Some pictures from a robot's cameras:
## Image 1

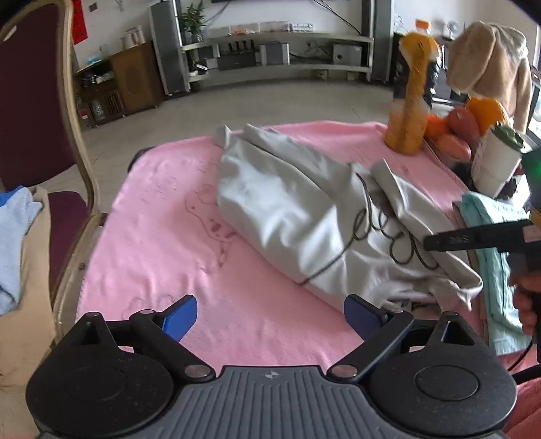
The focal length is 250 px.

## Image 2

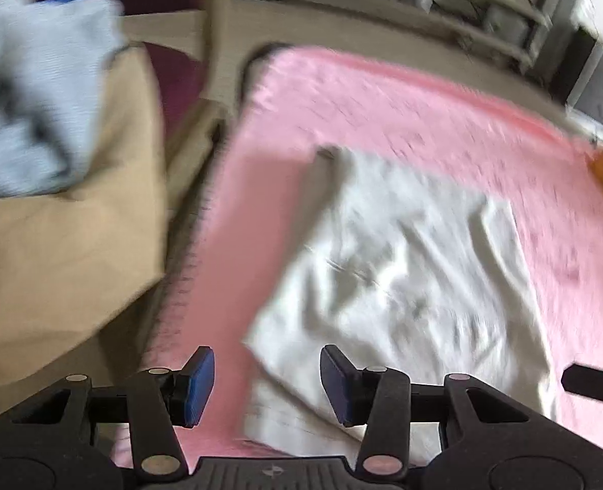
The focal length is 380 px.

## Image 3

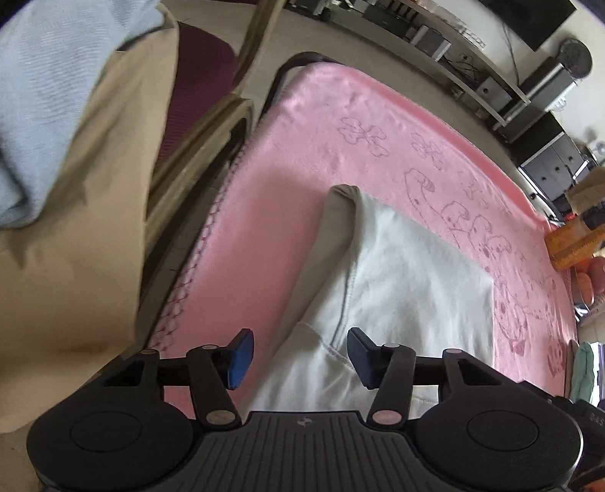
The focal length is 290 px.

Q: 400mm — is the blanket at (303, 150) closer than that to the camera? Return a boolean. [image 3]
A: True
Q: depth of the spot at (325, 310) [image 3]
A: Maybe 171mm.
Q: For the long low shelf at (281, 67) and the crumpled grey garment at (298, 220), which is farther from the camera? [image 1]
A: My answer is the long low shelf.
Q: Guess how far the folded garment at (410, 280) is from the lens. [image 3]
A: That's 206mm.
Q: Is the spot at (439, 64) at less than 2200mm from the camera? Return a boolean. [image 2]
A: True
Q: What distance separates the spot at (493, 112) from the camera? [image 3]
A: The depth is 1640mm.
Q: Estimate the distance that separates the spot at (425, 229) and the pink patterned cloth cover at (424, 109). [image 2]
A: My estimate is 257mm.
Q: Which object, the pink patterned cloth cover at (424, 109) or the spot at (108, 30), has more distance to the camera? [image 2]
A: Farther: the pink patterned cloth cover at (424, 109)
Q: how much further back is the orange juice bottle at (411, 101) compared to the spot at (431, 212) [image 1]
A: Estimated 54mm.
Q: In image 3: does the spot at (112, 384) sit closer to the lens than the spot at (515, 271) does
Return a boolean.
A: True
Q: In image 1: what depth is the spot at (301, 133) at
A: Looks like 508mm.
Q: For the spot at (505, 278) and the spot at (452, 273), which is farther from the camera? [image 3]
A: Farther: the spot at (505, 278)
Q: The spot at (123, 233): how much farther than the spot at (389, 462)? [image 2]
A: Close to 148mm.
